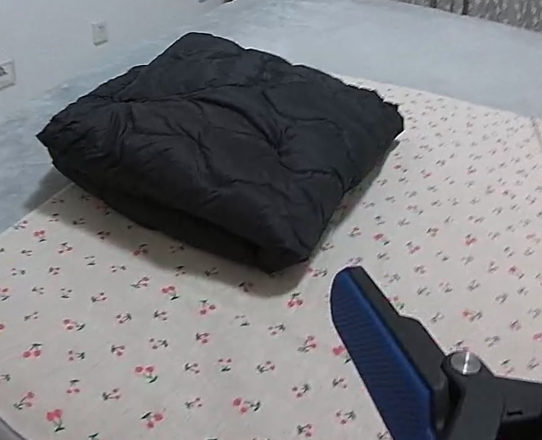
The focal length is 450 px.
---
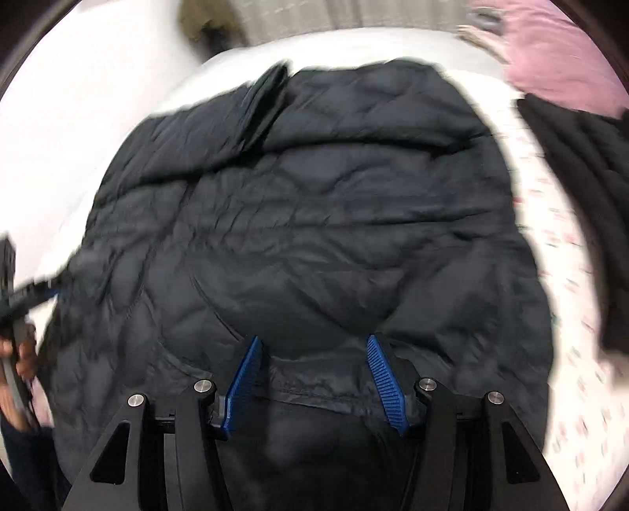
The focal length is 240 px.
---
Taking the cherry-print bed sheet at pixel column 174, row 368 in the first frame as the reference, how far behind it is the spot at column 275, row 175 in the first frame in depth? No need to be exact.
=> approximately 9 centimetres
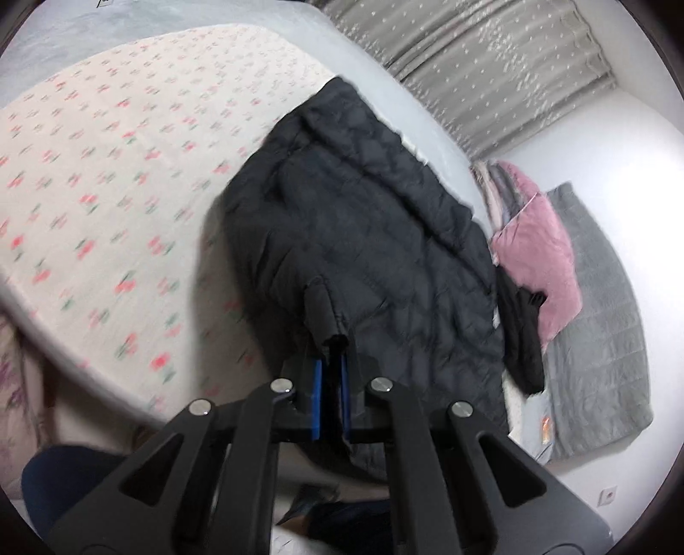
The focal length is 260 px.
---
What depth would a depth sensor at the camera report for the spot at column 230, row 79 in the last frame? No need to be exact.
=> approximately 32 centimetres
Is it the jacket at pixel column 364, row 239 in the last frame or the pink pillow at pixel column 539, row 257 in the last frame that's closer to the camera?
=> the jacket
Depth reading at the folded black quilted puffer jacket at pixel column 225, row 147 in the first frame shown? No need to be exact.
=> approximately 42 centimetres
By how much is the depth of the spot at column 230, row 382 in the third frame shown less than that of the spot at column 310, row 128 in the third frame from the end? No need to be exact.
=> 28 centimetres
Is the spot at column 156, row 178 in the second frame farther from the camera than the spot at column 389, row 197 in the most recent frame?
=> no
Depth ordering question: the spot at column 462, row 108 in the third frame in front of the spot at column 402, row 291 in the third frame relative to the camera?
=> no
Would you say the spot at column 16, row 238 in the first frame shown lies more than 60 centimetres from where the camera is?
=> no
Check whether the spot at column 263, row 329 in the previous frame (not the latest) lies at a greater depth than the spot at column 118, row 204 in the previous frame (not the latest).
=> no
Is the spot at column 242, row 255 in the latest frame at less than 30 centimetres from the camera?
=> yes
